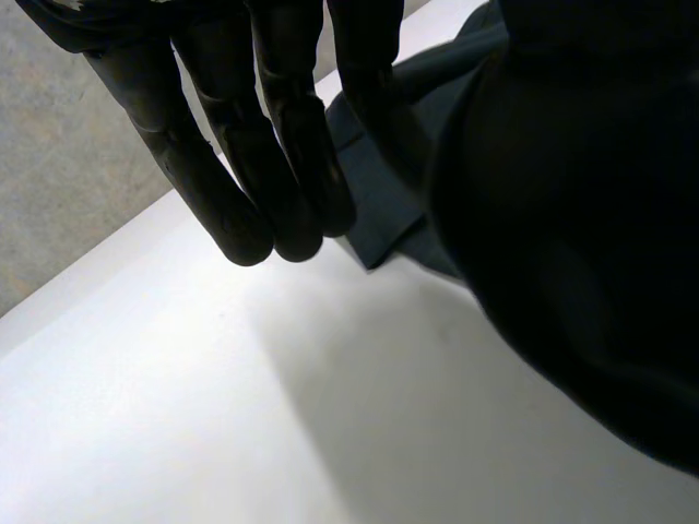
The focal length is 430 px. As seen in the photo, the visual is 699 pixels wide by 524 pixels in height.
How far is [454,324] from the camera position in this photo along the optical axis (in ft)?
0.65

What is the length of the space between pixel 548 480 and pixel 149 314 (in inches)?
12.15

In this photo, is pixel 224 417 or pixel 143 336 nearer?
pixel 224 417

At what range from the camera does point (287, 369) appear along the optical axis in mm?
226

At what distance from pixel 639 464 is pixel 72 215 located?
0.64 metres

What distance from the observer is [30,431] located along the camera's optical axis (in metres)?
0.31

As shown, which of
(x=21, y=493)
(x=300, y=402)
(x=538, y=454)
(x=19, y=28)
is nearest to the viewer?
(x=538, y=454)

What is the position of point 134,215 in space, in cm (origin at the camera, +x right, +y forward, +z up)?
(-30.2, 59.8, 7.0)

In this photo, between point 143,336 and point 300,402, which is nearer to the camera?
point 300,402

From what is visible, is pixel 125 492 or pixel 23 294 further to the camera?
pixel 23 294

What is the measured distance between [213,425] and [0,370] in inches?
13.41

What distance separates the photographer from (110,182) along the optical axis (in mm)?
570

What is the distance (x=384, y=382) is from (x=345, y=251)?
0.10m

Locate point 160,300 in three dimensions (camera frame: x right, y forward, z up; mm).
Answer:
(-159, 356, -29)

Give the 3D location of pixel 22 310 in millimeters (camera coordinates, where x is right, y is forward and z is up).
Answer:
(-418, 541, -57)

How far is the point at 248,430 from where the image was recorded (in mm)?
210

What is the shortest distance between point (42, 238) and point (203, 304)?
1.285 feet

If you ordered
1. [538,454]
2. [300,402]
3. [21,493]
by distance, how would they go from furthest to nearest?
[21,493] → [300,402] → [538,454]

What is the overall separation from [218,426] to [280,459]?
48 mm

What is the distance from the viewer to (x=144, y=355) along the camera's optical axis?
0.30 meters

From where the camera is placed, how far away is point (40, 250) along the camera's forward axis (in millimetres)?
564

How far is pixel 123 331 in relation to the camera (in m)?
0.35

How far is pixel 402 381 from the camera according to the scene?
0.618 feet
